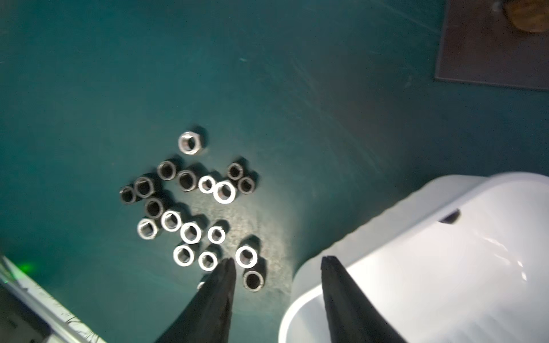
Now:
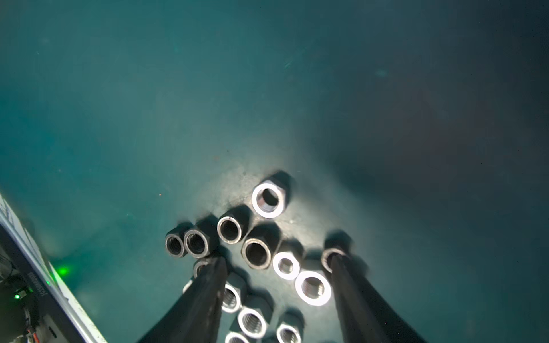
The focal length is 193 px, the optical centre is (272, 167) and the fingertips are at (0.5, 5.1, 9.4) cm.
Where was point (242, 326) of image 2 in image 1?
[183, 237]
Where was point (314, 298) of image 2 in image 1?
[227, 199]
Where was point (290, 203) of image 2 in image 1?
[206, 145]
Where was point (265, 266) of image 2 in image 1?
[193, 188]
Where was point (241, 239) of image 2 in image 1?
[175, 175]
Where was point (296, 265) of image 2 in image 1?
[213, 182]
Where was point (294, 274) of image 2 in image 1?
[212, 188]
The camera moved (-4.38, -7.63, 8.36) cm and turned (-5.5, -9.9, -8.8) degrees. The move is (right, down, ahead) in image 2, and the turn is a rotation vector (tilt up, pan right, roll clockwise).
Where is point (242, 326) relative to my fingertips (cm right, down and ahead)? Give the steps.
Match in image 1: (183, 237)
Lens distortion: small
With the camera's turn undone = (183, 237) rotated by (5.5, 9.9, 8.8) degrees = (215, 202)
Parallax in y = 202 - 326 = -124 px
Pixels from centre = 202 - 167 = 35 px
Depth = (focal length * move down - pixels from centre * move ahead) / parallax = (193 * (-7.63) - 35 * 8.36) / (-124) = (-1472.59 - 292.6) / (-124) = -1765.19 / (-124) = 14.2 cm
Right of the camera ≈ -2.3 cm
Down from the camera ≈ 11.0 cm
Offset = (right, down, depth) - fingertips = (-2.3, 11.0, 14.2) - (0.5, 5.1, 9.4) = (-2.8, 5.9, 4.8) cm
Would closing now pinch that exact spot? no
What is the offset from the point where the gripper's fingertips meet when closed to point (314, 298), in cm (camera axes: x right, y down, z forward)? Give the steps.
Match in image 1: (227, 199)
Lens distortion: small
With the camera's turn undone = (227, 199) rotated by (5.5, 9.9, 8.8) degrees = (259, 175)
Parallax in y = 175 - 298 = -123 px
Pixels from centre = 175 - 167 = 8 px
Depth = (focal length * move down - pixels from centre * move ahead) / parallax = (193 * (-7.63) - 8 * 8.36) / (-123) = (-1472.59 - 66.88) / (-123) = -1539.47 / (-123) = 12.5 cm
Right of the camera ≈ 2.7 cm
Down from the camera ≈ 8.0 cm
Offset = (right, down, depth) - fingertips = (2.7, 8.0, 12.5) - (0.5, 5.1, 9.4) = (2.2, 2.9, 3.1) cm
Would closing now pinch that exact spot? no
